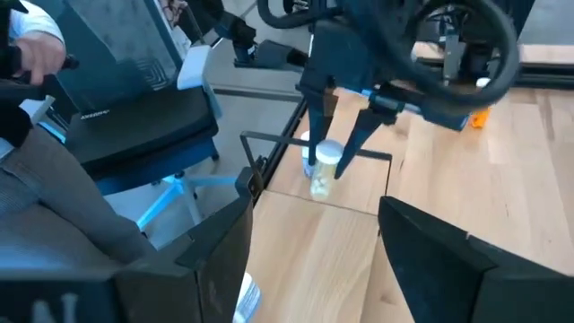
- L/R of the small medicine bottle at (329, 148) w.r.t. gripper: Right
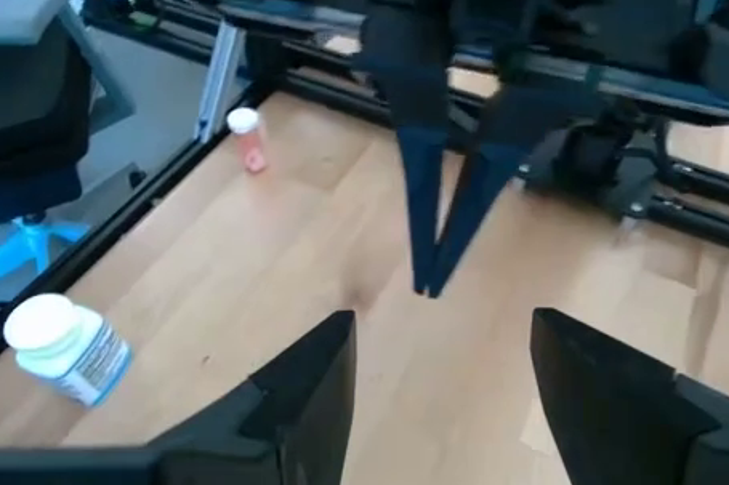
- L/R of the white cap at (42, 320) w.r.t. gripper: Left
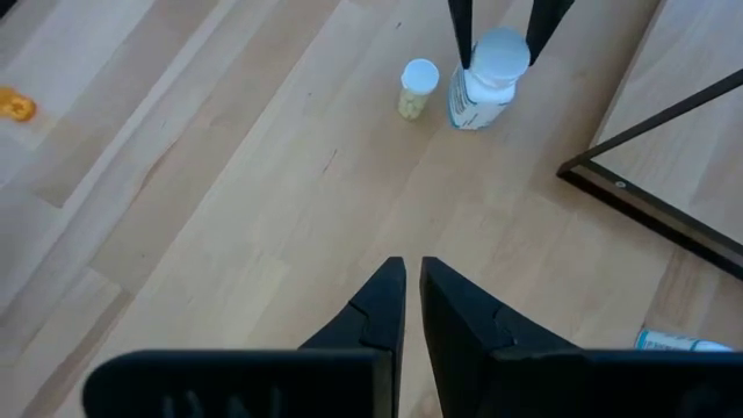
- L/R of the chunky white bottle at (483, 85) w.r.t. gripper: Right
